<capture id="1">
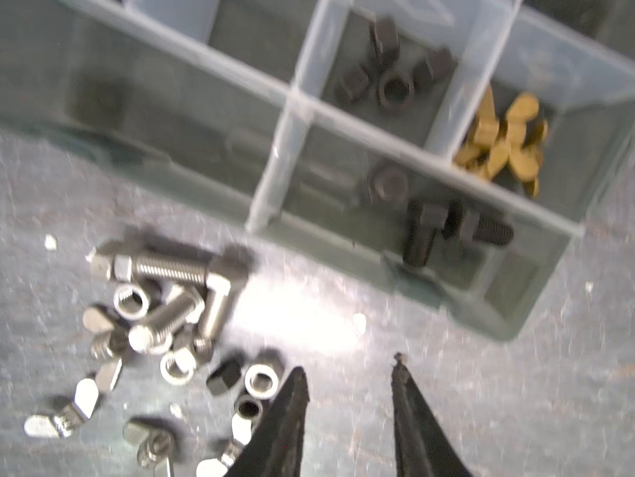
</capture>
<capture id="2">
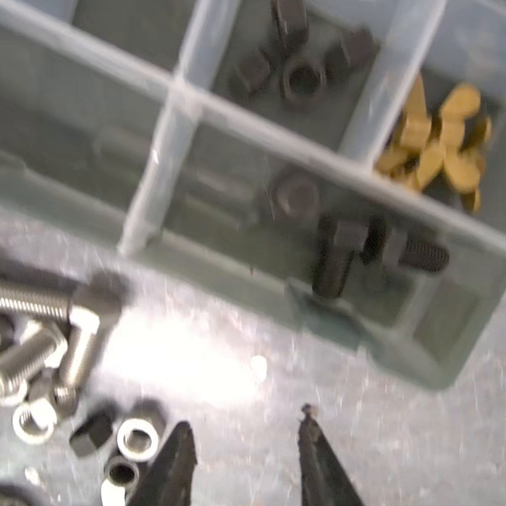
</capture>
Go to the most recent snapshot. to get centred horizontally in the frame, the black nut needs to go left.
